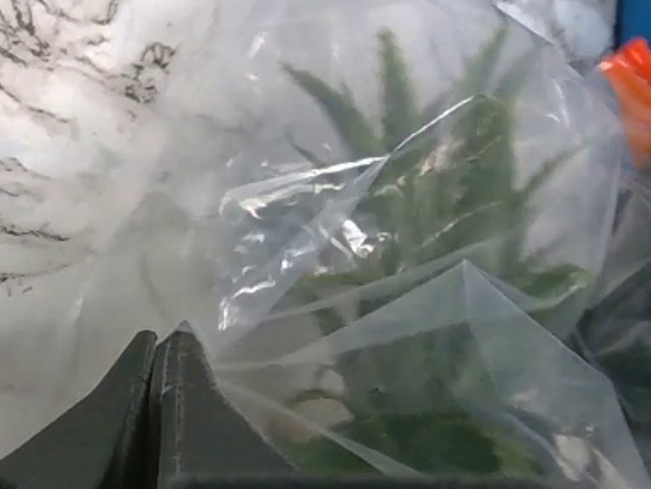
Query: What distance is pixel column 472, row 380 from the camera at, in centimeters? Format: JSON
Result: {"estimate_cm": 19.8}
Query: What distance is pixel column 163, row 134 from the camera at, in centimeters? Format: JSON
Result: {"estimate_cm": 18.0}
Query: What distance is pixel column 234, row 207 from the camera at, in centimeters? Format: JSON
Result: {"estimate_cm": 20.1}
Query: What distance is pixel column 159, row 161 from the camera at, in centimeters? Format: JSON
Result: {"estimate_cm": 18.0}
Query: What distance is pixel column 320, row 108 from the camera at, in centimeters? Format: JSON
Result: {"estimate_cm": 22.1}
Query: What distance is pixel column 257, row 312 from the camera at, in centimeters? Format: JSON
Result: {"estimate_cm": 19.7}
